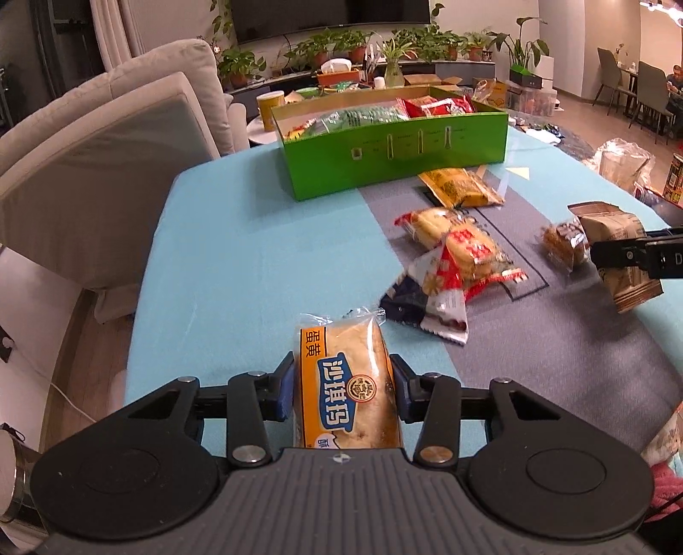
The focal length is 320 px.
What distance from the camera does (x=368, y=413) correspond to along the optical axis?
114mm

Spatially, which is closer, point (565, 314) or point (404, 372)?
point (404, 372)

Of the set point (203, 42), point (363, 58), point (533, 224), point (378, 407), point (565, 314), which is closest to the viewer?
point (378, 407)

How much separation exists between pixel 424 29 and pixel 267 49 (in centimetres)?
134.1

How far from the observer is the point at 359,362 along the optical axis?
0.422ft

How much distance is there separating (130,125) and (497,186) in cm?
51.8

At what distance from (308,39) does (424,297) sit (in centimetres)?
260.9

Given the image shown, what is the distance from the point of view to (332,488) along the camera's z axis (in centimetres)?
5.1

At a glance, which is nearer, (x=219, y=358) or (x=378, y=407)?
(x=378, y=407)

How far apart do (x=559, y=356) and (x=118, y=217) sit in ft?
2.368

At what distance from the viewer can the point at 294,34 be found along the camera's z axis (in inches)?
74.13

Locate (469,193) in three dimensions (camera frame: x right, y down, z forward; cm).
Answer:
(12.4, -8.9, 28.3)

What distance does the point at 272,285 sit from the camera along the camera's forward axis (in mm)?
246

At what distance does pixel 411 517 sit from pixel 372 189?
327mm

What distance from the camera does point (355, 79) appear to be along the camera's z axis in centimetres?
112.6

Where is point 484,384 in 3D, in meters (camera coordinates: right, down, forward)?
(0.082, 0.056, 0.164)

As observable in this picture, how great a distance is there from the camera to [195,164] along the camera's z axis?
1.658 ft

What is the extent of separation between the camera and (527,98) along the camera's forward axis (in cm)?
202.8

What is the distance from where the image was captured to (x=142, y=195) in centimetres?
51.1

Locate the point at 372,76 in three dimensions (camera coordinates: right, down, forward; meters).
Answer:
(0.135, -0.902, 1.159)

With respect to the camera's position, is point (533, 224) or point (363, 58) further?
point (363, 58)

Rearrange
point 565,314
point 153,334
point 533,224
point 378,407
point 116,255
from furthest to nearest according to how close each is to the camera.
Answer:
point 116,255 → point 533,224 → point 153,334 → point 565,314 → point 378,407

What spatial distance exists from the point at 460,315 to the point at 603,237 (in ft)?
0.406
